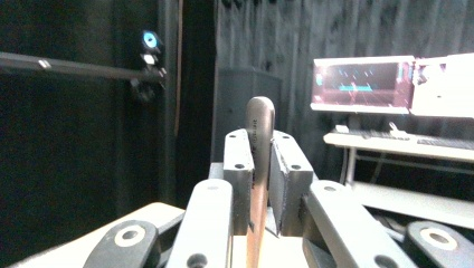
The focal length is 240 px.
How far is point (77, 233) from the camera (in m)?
1.20
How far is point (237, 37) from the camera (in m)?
2.29
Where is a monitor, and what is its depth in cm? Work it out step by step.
Location: (361, 85)
Opposite edges: (361, 112), (363, 57)
Apparent span = √((363 - 361)² + (112 - 57)²) = 55 px
Actual span ≈ 36.0 cm
Depth = focal length · actual span / apparent span = 240 · 36.0 / 55 = 157.1 cm
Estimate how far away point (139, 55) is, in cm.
140.3
